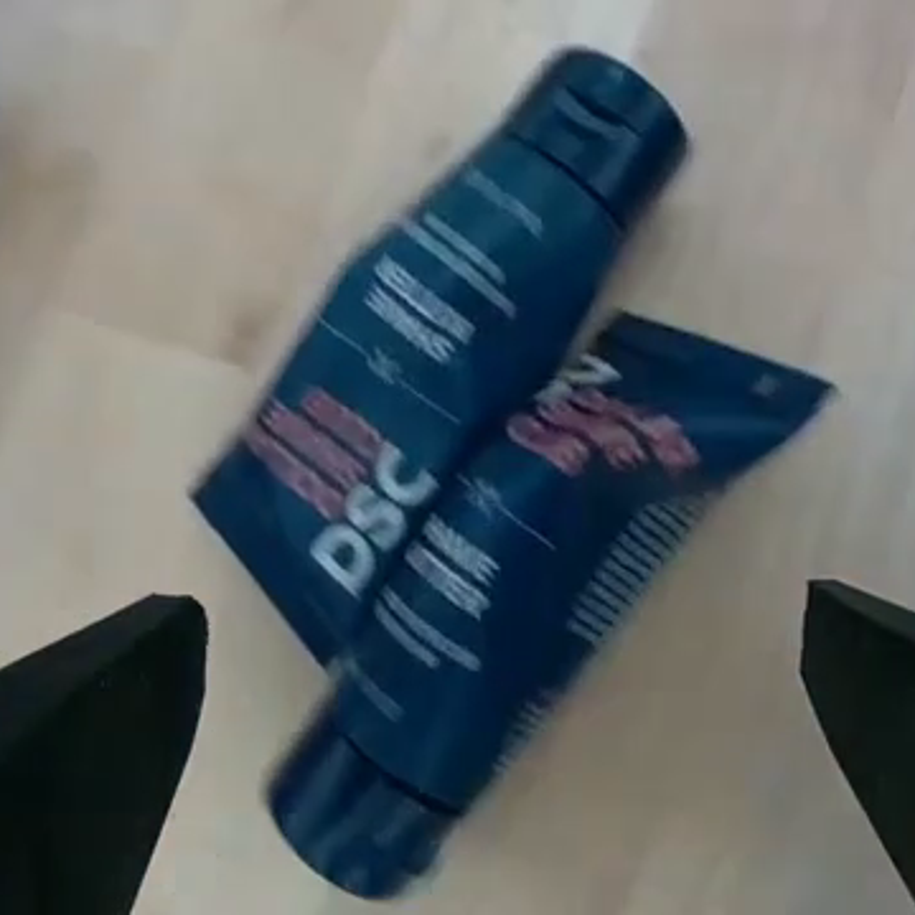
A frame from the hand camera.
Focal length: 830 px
Tell me the sideways offset of the small dark blue squeeze tube seen at x=575, y=504 relative to the end effector. (in m) right 0.011 meters
Sideways, where's the cap seen at x=590, y=115 compared to the fingertips, in m? right 0.014 meters
What's the forward offset of the small dark blue squeeze tube seen at x=575, y=504 from the fingertips along the tool axis, in m? about 0.009 meters
What distance separates the cap seen at x=590, y=115 from the camera, in m? about 0.122 meters
